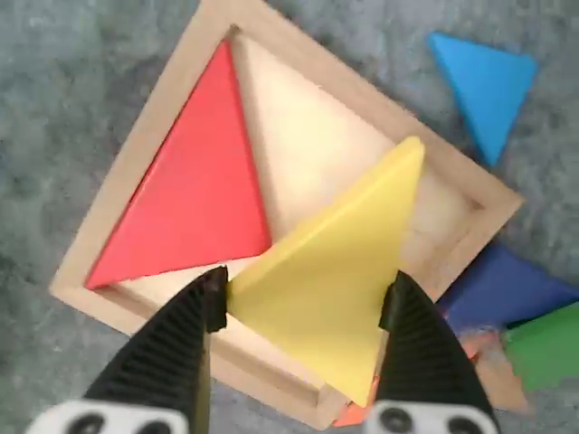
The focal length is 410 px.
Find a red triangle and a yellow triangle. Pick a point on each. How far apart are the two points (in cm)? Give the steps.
Red triangle: pixel (189, 217), depth: about 14.5 cm
Yellow triangle: pixel (336, 288), depth: about 12.3 cm
Gap across the image: about 5.5 cm
Depth gap = 14.5 - 12.3 = 2.2 cm
Total distance = sqrt(gap across the image^2 + depth gap^2) = sqrt(5.5^2 + 2.2^2) = 5.9 cm
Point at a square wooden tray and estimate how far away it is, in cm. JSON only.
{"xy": [137, 152], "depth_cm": 14.0}
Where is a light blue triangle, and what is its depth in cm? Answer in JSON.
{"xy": [488, 85], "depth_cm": 12.9}
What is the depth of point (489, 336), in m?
0.159
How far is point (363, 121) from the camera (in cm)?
14.0
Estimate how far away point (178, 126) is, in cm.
13.6
